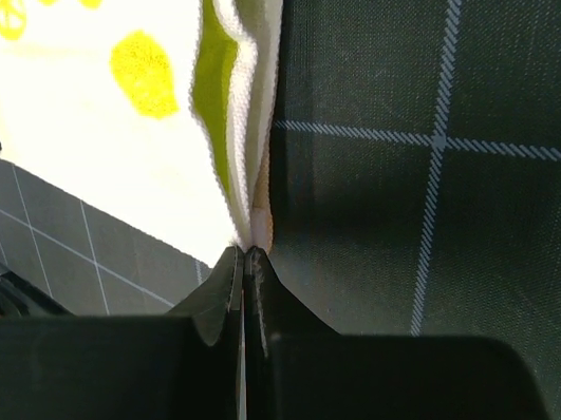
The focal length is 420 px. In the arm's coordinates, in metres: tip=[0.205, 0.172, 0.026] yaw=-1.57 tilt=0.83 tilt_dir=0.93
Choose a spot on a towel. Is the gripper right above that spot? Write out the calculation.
Towel: pixel (119, 72)
Going straight down, the gripper lands at: (273, 241)
Gap right in the picture ≈ -0.057 m
Gap up in the picture ≈ 0.060 m
Picture right, in the arm's axes = (cos(yaw), sin(yaw)) = (cos(-1.57), sin(-1.57)) = (0.001, -1.000)
Picture up, in the arm's axes = (-sin(yaw), cos(yaw)) = (1.000, 0.001)
Move = gap right × picture right + gap up × picture up = -0.057 × (0.001, -1.000) + 0.060 × (1.000, 0.001) = (0.060, 0.057) m
Target = tip + move = (0.205, 0.172) + (0.060, 0.057) = (0.265, 0.229) m
Distance to move = √(0.060² + 0.057²) = 0.083 m
Lined up (within 0.02 m)? 0.083 ≥ 0.02, so no
